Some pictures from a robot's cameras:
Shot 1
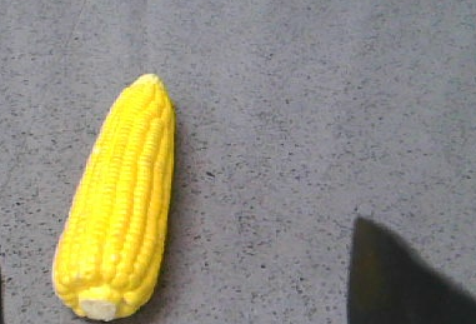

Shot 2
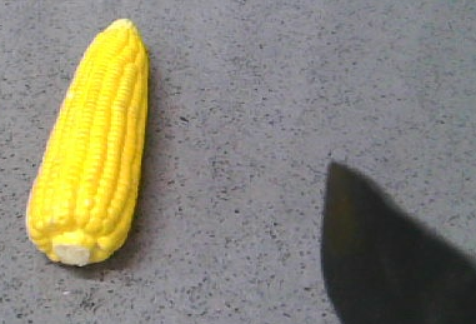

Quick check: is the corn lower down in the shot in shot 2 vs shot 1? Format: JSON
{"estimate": "no"}
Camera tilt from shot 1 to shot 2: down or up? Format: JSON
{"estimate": "down"}
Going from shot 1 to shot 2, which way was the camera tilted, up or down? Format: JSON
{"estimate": "down"}
